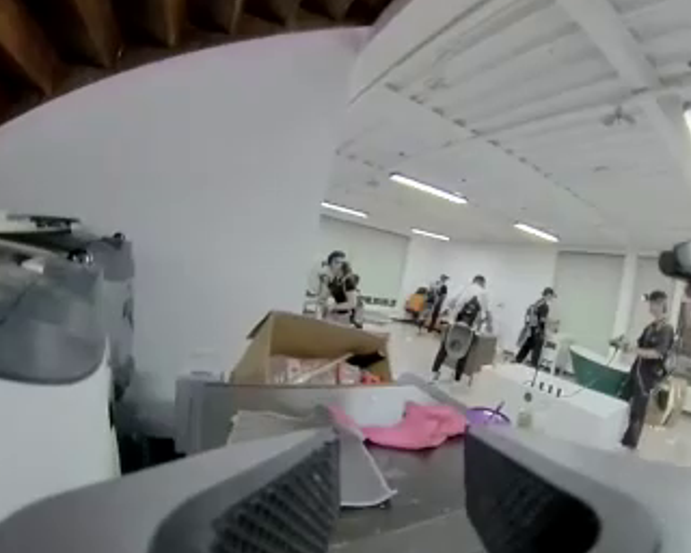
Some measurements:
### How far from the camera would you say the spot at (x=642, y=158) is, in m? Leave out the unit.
2.002

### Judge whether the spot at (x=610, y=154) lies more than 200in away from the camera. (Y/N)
N.

